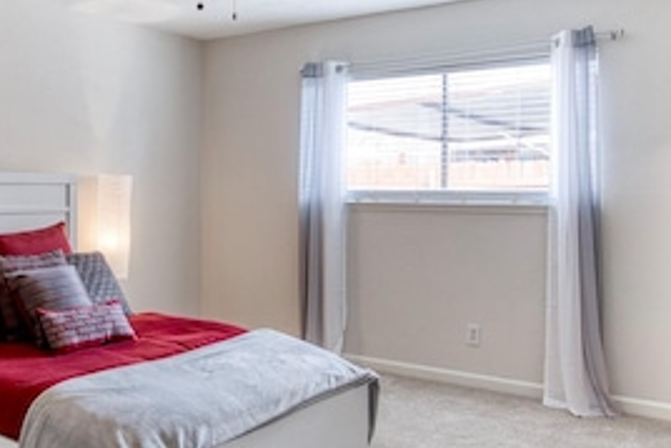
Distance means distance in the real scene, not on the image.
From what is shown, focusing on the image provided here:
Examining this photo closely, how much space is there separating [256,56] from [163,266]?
5.72ft

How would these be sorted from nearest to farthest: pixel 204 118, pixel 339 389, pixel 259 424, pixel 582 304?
pixel 259 424, pixel 339 389, pixel 582 304, pixel 204 118

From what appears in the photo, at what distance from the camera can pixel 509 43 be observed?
483cm

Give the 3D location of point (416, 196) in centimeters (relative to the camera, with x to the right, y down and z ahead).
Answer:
(48, -19, 514)

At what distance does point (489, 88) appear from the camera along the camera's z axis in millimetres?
4947

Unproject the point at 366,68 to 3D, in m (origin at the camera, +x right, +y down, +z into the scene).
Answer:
(0.17, -1.06, 5.22)

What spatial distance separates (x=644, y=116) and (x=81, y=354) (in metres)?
3.28

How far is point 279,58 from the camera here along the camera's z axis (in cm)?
552

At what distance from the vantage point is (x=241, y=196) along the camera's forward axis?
5.68 metres

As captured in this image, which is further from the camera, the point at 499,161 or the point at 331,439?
the point at 499,161

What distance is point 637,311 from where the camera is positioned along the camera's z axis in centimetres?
459

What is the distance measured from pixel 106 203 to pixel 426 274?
2116mm

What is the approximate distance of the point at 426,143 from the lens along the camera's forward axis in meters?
5.13

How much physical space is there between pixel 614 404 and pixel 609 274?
0.71 m

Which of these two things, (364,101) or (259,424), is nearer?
(259,424)

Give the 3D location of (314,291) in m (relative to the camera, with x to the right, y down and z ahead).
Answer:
(-0.18, 0.47, 5.26)

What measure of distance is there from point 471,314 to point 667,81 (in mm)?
1675

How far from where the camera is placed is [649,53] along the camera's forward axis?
4.49 meters

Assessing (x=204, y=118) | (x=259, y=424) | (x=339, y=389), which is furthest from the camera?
(x=204, y=118)

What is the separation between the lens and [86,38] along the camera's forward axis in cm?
467

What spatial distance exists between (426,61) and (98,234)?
7.84ft

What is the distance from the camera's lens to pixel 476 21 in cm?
492

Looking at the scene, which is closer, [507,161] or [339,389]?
[339,389]
